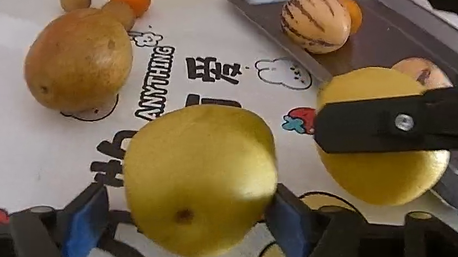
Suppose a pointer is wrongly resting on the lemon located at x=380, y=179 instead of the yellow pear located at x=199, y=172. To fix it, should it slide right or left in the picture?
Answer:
Left.
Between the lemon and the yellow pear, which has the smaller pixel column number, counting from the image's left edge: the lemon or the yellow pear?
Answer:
The yellow pear.
